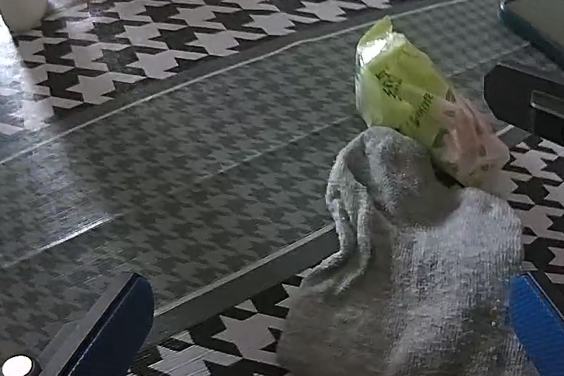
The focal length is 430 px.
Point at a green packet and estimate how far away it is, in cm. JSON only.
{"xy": [403, 92], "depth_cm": 16.9}
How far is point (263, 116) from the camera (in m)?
0.196
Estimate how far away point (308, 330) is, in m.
0.128
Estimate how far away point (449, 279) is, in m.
0.128
